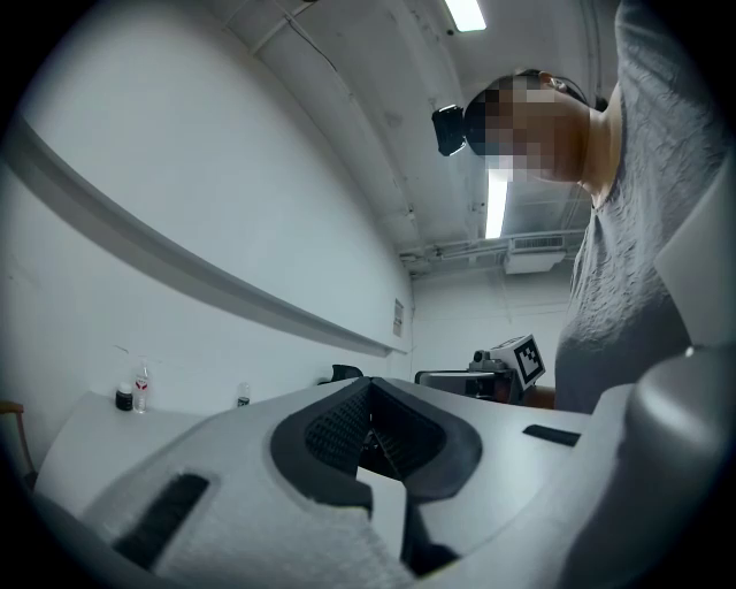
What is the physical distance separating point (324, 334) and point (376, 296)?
832 mm

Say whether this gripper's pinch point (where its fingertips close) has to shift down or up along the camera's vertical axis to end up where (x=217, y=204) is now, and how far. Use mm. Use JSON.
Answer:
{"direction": "up", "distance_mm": 482}

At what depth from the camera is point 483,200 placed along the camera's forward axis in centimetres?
197.2

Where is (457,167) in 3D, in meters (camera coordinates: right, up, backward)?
(1.050, 1.487, -1.650)

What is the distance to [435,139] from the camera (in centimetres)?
141.9

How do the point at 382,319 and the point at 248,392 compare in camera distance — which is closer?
the point at 248,392

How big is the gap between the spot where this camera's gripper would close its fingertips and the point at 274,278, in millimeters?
980

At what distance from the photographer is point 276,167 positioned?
0.91 metres

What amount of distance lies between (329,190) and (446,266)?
2850 mm

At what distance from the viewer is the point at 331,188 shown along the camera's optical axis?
143.4 cm

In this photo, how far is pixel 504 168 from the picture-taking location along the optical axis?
111.7 centimetres

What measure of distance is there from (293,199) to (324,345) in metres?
1.18

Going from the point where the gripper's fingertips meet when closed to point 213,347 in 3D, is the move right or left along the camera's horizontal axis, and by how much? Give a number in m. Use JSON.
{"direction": "left", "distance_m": 0.797}

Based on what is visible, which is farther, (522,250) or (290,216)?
(522,250)

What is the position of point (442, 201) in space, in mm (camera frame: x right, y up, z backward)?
(1029, 1272, -2142)

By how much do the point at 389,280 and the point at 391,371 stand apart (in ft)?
4.61

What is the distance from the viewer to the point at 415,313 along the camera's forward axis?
3.31m

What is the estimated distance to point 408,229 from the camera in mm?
2488

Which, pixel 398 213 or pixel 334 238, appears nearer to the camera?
pixel 334 238

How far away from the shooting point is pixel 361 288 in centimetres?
178.2

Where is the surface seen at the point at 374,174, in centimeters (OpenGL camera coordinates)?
(7.3, 134.8, -173.9)

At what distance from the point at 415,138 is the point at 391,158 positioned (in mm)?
342

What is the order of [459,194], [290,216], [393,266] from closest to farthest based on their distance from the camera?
[290,216]
[459,194]
[393,266]

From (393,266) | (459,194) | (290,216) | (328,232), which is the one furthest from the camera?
(393,266)

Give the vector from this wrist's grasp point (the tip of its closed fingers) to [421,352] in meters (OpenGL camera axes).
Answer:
(0.955, -1.012, -2.851)

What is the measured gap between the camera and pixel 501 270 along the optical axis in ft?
9.39

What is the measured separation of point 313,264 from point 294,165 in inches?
29.88
